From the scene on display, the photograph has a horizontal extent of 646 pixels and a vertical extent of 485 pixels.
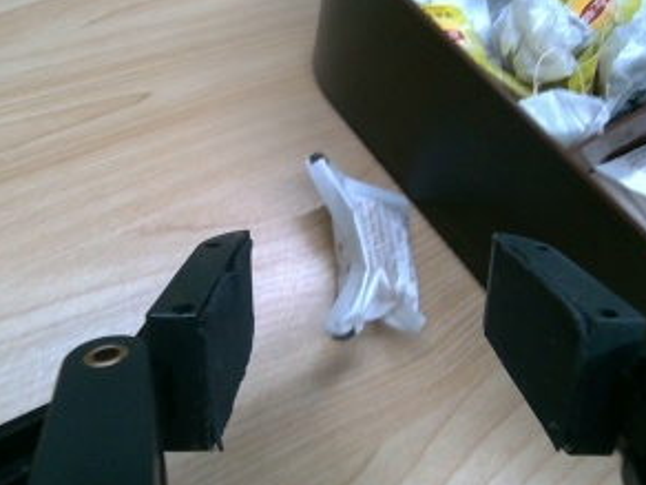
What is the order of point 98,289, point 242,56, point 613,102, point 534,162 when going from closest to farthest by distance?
point 534,162 < point 98,289 < point 613,102 < point 242,56

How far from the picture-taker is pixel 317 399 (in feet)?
0.464

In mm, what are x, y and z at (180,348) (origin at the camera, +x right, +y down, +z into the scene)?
(-21, 16, 71)

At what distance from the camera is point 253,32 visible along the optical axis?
212 millimetres

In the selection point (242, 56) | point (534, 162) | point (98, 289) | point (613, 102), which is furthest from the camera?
point (242, 56)

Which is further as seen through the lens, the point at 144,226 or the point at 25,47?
the point at 25,47

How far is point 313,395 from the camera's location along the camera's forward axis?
0.464 ft

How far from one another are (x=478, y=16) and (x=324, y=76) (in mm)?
65

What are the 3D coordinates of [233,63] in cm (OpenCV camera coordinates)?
(-3.8, -7.5, 20.2)

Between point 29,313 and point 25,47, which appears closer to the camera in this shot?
point 29,313

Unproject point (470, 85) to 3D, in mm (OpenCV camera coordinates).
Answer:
(41, -43, 132)

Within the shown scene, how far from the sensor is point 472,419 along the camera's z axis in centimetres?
14.5

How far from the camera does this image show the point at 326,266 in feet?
0.534

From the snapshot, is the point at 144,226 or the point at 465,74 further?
the point at 144,226

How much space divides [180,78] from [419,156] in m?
0.101

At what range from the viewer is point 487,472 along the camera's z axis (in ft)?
0.454

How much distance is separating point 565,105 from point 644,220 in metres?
0.061

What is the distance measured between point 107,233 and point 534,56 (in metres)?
0.153

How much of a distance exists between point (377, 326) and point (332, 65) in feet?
0.333

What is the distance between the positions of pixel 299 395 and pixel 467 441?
0.052m

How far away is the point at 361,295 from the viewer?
139 mm

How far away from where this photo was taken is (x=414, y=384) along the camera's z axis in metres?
0.148

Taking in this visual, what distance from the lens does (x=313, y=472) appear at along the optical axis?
13.2 centimetres
